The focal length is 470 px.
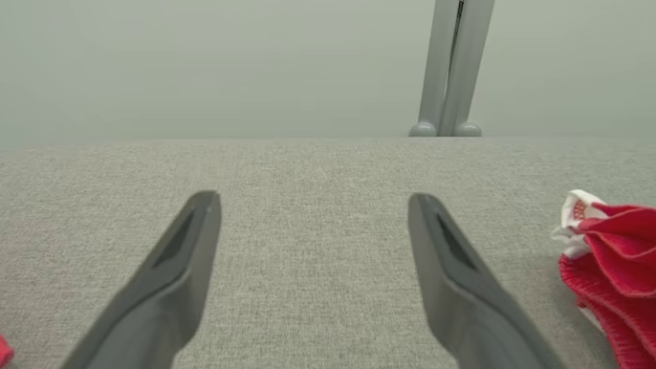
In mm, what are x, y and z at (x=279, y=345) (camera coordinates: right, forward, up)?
(-22, 208, -72)

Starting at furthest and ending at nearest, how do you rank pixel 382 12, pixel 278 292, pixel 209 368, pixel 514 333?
pixel 382 12
pixel 278 292
pixel 209 368
pixel 514 333

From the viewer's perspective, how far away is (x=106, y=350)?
63 mm

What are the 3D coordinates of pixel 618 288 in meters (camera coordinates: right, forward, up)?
(0.113, 0.186, -0.040)

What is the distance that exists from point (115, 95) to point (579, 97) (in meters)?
0.67

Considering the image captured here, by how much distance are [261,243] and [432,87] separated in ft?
1.57

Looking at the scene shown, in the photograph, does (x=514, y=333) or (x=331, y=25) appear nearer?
(x=514, y=333)

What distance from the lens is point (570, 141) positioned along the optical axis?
1.303 ft

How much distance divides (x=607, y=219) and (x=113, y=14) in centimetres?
60.5

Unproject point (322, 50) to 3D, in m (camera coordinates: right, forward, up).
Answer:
(-0.007, 0.630, 0.182)

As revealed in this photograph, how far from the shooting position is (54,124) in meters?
0.67

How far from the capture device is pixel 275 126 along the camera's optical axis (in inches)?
27.06

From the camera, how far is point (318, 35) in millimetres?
619

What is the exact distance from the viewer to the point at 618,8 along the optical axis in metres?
0.62

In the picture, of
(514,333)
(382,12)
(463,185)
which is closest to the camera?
(514,333)

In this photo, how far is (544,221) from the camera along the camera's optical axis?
28.9cm

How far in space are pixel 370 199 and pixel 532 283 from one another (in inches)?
4.18

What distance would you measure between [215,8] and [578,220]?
515mm

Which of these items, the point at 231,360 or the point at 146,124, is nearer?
the point at 231,360

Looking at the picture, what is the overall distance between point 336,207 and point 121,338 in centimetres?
23.1

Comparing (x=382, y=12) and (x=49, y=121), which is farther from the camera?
(x=49, y=121)

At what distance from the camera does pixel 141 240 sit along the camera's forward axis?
0.26 meters

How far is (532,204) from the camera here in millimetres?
305
